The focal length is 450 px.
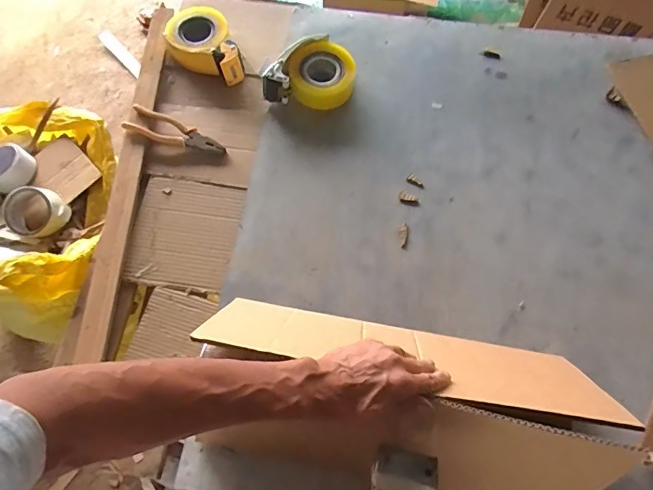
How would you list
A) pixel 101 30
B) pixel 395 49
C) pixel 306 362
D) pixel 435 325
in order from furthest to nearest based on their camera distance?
1. pixel 101 30
2. pixel 395 49
3. pixel 435 325
4. pixel 306 362

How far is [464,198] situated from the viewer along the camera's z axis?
2.586ft

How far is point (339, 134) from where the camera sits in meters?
0.834

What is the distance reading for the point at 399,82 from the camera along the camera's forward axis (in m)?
0.876

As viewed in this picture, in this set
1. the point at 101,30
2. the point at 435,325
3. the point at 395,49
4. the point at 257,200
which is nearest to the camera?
the point at 435,325

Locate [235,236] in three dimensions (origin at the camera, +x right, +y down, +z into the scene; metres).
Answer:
(-0.154, -0.015, 0.763)

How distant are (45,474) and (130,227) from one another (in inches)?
20.32

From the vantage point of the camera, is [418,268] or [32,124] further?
[32,124]

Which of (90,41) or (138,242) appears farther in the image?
(90,41)

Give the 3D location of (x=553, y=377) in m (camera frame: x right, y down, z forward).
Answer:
(0.290, 0.169, 0.572)

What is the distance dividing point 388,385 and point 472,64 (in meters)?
0.698

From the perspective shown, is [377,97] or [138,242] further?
[377,97]

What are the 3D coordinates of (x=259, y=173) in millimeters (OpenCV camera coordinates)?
(-122, -130, 811)

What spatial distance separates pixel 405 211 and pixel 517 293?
0.742 feet

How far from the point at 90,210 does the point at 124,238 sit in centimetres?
14.8

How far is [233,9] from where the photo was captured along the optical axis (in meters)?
0.930

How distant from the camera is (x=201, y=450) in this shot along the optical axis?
0.650m

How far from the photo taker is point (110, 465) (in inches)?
25.91

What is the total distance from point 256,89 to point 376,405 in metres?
0.671

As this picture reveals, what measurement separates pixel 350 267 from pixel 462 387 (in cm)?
28.7

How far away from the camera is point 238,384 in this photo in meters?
0.401

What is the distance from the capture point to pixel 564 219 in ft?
2.527

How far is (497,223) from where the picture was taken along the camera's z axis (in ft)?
2.522
